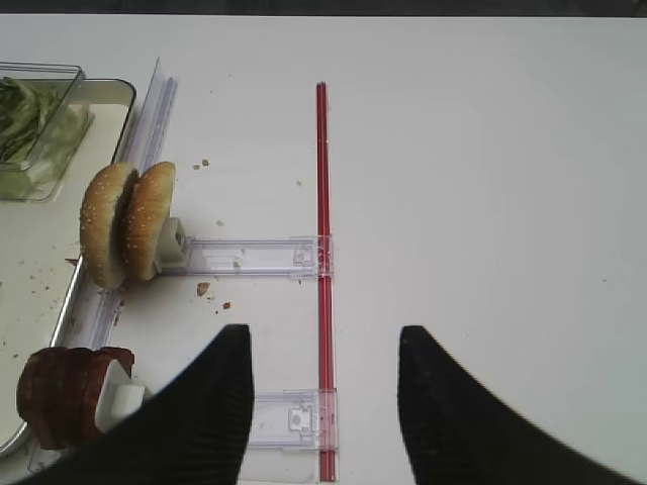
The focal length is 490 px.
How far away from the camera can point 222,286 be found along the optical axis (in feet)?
1.244

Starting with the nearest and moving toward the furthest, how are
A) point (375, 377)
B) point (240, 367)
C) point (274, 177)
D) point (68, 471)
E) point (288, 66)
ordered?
point (68, 471), point (240, 367), point (375, 377), point (274, 177), point (288, 66)

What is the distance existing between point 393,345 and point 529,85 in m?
0.352

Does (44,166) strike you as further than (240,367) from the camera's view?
Yes

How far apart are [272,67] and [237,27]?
0.287ft

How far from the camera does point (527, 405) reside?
33.3cm

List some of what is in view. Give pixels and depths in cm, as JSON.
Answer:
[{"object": "white table", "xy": [484, 202], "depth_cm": 43.7}]

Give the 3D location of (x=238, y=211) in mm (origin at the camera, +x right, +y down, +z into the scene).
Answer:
(-75, -13, 420)

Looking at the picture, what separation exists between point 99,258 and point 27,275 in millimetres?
101

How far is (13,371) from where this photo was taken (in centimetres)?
33.3

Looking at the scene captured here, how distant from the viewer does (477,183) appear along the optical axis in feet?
1.476

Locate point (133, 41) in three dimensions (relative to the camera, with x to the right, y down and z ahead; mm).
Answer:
(-218, -210, 564)

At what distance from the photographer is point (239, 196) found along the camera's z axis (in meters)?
0.430

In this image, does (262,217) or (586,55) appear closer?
(262,217)

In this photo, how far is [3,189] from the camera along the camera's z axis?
40.5cm

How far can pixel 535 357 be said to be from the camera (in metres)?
0.353

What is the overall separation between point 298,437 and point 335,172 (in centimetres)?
23.0

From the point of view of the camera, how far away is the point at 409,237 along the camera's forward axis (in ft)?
1.345
